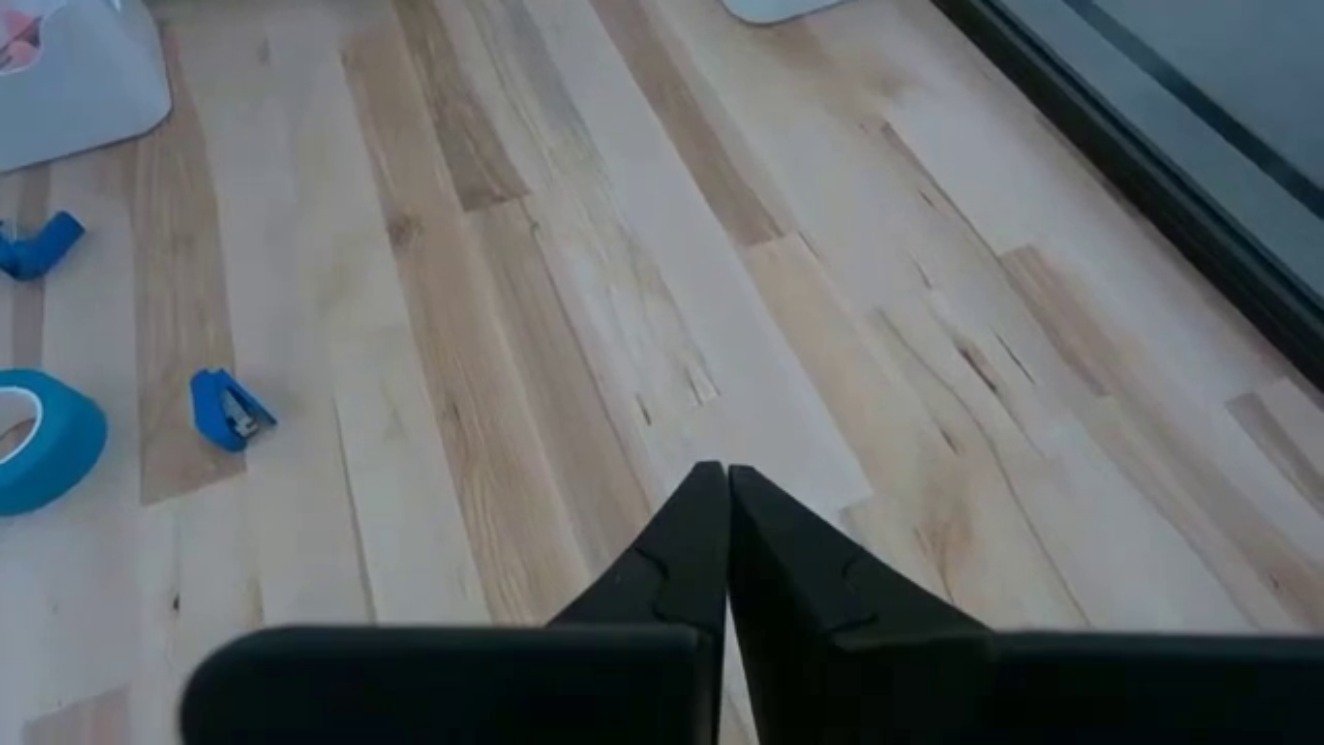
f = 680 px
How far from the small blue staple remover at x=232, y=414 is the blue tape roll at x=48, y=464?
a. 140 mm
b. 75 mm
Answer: b
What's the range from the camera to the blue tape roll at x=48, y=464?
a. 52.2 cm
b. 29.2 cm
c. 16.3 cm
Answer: b
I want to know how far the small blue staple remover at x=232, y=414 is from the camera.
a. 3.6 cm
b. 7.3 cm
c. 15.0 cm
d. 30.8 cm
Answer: d
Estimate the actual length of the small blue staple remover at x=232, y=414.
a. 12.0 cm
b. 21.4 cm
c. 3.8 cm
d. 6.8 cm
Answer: c
